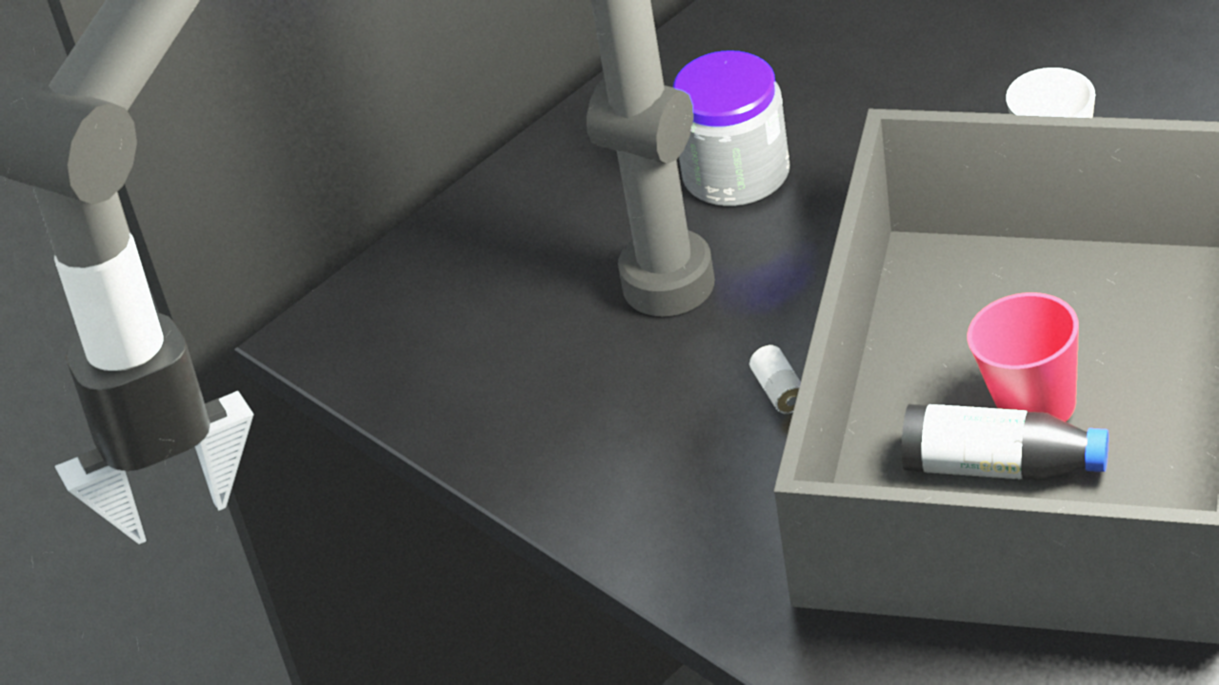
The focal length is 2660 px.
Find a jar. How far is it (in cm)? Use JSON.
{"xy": [733, 129], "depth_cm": 211.3}
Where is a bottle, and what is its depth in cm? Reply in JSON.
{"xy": [997, 443], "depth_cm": 188.2}
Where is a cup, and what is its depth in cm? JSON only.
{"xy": [1028, 353], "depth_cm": 195.1}
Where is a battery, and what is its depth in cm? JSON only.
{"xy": [776, 378], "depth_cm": 198.7}
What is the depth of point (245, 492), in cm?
232.2
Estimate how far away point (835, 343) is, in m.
1.907
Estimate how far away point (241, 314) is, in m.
2.223
